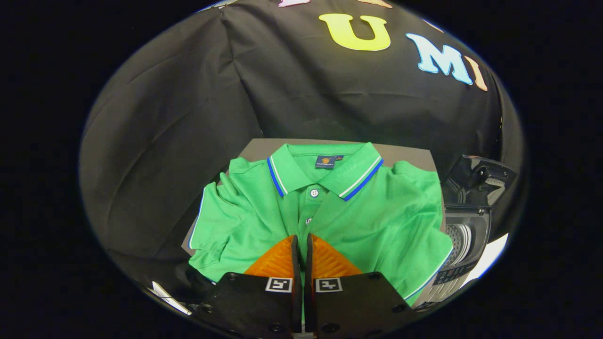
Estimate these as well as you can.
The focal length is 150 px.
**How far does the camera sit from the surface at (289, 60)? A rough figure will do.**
approx. 47cm

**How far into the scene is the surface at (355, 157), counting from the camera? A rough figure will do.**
approx. 20cm

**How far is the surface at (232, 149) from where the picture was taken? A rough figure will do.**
approx. 63cm

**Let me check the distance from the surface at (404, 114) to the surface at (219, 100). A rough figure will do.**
approx. 85cm

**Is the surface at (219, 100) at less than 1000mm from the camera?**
yes

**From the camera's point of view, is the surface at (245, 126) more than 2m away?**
no

